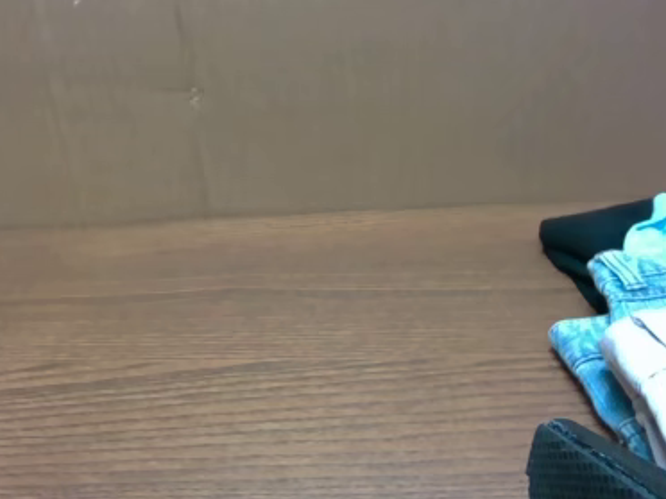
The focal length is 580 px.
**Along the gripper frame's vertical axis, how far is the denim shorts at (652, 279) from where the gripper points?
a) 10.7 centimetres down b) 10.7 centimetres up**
a

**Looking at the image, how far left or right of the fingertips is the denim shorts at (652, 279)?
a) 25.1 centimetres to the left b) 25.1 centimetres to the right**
b

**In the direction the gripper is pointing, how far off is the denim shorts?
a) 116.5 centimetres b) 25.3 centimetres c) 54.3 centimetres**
b

